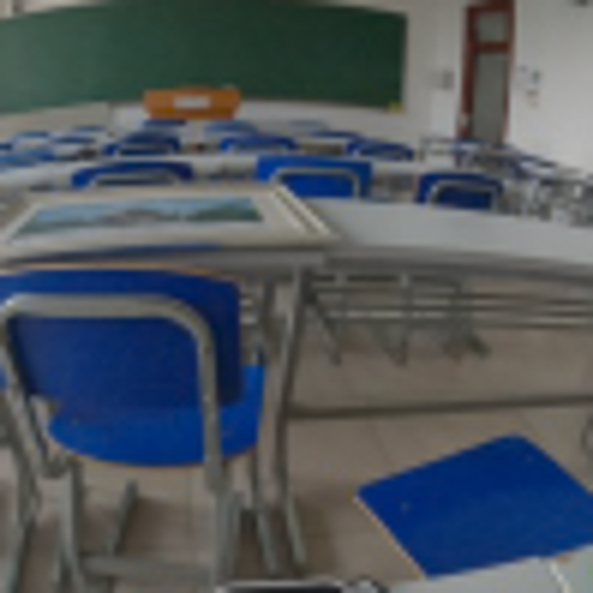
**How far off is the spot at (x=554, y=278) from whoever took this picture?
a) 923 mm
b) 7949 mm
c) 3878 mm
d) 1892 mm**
a

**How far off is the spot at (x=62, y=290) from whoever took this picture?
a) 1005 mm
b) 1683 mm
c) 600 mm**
c

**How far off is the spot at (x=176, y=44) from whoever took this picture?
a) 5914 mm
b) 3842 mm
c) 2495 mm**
a

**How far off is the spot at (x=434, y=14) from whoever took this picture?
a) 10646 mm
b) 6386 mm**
b

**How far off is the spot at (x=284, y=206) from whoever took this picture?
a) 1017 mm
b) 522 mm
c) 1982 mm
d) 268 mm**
a

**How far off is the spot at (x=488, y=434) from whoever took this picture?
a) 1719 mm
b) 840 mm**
a

